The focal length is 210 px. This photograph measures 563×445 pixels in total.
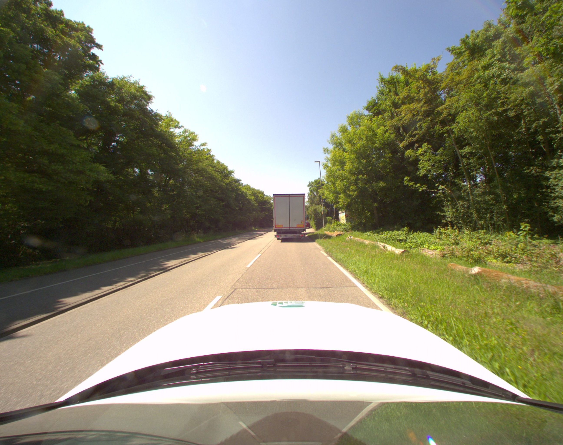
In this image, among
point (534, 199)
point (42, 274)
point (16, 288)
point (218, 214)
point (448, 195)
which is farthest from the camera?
point (218, 214)

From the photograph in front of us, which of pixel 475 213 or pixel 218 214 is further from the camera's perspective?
pixel 218 214

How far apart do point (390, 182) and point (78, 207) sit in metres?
19.5

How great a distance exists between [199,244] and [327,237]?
1147 cm

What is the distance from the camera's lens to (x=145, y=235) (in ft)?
68.1

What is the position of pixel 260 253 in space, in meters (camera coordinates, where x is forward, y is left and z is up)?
(10.67, 1.26, -1.60)

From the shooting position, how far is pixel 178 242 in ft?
63.1

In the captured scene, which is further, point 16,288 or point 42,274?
point 42,274

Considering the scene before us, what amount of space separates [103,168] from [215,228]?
73.2 ft

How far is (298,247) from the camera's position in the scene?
12.8 m

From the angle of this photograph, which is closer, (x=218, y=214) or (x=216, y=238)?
(x=216, y=238)

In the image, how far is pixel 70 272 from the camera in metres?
8.38

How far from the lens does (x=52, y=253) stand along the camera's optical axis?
13.8 meters

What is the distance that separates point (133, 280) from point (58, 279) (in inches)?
118

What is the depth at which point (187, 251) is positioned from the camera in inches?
542

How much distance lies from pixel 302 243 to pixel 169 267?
8938mm

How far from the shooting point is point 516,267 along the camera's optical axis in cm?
553

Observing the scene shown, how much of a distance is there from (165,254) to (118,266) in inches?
141

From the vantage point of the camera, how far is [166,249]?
15.6 metres

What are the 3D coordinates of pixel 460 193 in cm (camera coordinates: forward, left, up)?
(1425, -1183, 185)

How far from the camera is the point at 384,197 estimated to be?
764 inches

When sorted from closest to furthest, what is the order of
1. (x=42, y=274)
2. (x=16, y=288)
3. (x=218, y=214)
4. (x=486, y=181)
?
(x=16, y=288) → (x=42, y=274) → (x=486, y=181) → (x=218, y=214)

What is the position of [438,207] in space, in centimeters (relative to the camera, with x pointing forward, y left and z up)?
(1523, -1107, 97)
